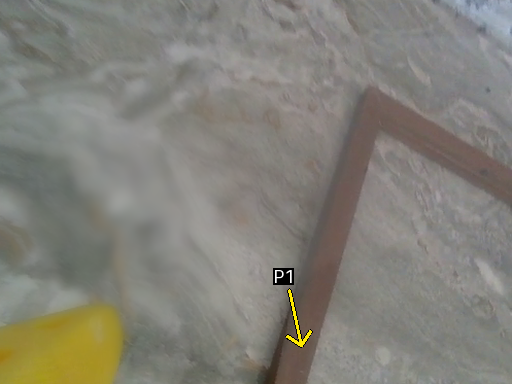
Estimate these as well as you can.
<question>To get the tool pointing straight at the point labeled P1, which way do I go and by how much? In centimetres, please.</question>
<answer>0.9 cm left, 11.2 cm down</answer>
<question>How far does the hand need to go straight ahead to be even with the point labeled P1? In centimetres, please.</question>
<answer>9.5 cm</answer>
